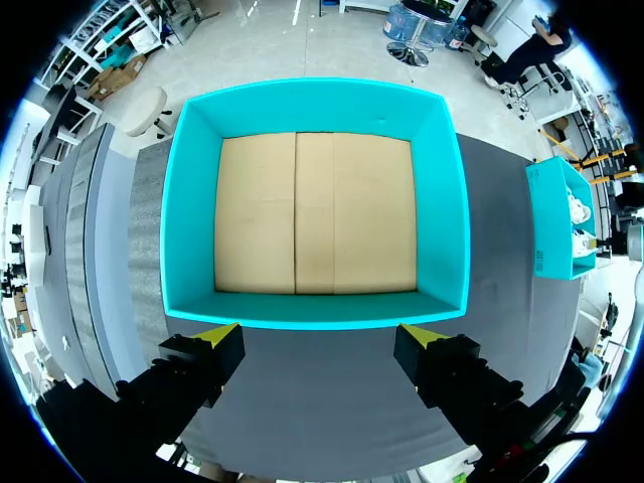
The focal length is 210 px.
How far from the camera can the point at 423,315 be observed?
0.210 metres

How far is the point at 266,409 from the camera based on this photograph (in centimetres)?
34.5

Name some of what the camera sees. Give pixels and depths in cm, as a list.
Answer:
- brown cardboard floor (313,211): 34.2 cm

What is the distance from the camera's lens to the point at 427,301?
26.9 cm

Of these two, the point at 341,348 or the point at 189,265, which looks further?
the point at 341,348

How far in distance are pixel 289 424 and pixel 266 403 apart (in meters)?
0.080

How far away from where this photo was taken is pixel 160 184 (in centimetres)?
34.7

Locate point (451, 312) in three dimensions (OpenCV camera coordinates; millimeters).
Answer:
(155, 78, 208)

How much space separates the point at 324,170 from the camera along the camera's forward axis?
34.2 centimetres

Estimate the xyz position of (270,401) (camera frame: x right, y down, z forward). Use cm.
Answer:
(-10.3, 32.0, 34.5)

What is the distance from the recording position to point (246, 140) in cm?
34.0

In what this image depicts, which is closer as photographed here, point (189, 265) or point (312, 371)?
point (189, 265)

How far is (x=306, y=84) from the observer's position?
0.215 meters

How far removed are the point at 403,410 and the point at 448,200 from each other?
1.442ft

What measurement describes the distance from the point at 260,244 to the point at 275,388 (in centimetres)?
28.4

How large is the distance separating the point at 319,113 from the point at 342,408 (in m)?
0.545

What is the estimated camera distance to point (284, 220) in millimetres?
340
